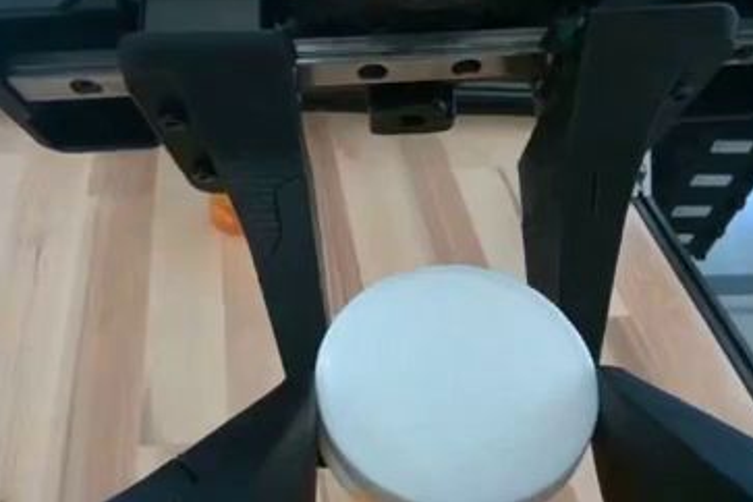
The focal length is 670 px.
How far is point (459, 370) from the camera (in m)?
0.099
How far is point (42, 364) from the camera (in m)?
0.358
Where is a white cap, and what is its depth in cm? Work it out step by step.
Position in the image: (457, 395)
Edge pixels: (316, 396), (596, 396)
Size in pixels = 596 - 316 = 280 px
True size ~ 4.0 cm
Depth = focal length * true size / size in pixels = 670 * 4.0 / 280 = 9.6 cm
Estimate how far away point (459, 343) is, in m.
0.102
